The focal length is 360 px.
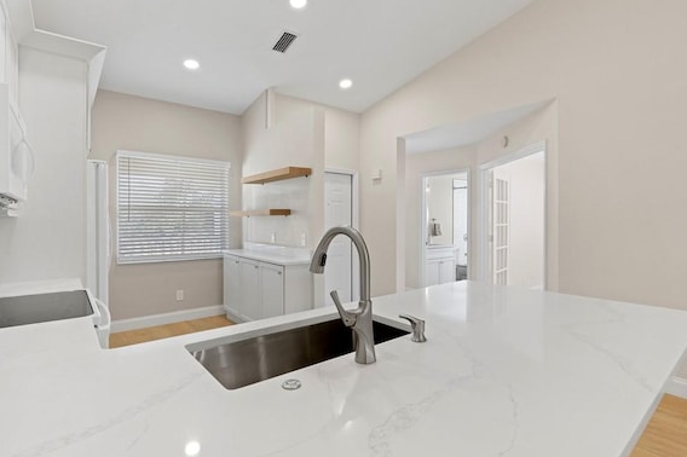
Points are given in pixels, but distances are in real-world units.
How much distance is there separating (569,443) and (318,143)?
11.5ft

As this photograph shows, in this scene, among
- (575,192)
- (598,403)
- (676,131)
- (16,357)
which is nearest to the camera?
(598,403)

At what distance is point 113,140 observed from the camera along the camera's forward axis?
13.8 feet

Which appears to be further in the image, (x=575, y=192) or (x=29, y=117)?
(x=575, y=192)

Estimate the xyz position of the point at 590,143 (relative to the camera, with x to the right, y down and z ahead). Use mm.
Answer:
(2086, -722, 3058)

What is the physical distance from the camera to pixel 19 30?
1965 millimetres

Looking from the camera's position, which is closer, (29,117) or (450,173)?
(29,117)

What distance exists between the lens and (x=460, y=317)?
1441mm

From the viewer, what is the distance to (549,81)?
10.8 feet

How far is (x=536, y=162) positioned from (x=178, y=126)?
607cm

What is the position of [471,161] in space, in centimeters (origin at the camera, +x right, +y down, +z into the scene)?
(187, -99, 529)

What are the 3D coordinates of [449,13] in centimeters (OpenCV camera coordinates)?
(101, -205, 342)

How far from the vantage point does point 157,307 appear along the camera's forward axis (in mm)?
4521

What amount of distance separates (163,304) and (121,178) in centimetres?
164

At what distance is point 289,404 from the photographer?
2.47ft

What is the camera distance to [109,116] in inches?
164

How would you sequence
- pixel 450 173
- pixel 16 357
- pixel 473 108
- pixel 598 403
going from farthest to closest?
pixel 450 173, pixel 473 108, pixel 16 357, pixel 598 403

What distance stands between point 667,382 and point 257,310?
366 centimetres

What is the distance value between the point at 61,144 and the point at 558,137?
12.8 feet

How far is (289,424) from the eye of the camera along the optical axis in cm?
68

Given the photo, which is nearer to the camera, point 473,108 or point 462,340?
point 462,340

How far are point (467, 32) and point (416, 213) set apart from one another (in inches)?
114

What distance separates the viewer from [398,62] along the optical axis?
4.15 m
